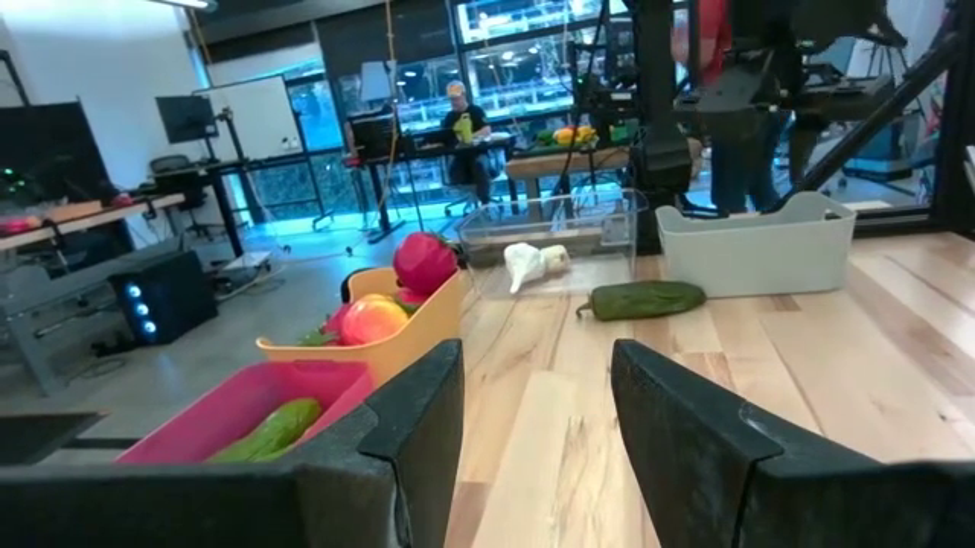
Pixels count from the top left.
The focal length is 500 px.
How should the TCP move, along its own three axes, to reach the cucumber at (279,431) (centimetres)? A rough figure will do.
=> 17 cm left / 18 cm down / 21 cm forward
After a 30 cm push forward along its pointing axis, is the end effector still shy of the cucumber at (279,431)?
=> Nope
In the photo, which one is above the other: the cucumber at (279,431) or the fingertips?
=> The fingertips
